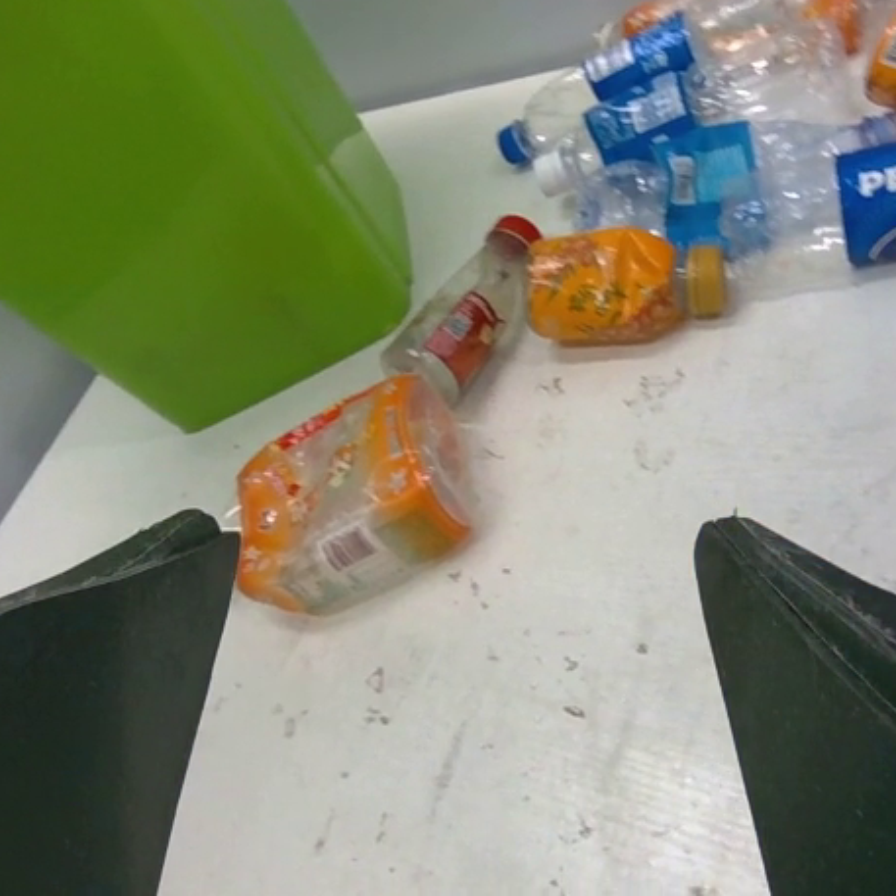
If the image is split into two equal columns numbered 0 and 1 from the left, which holds the tall lime-green plastic bin at (77, 110), column 1 or column 0? Column 0.
If I crop the image to keep only what lies right of the gripper, will the crushed orange-labelled bottle at (353, 489) still be in the crop? No.
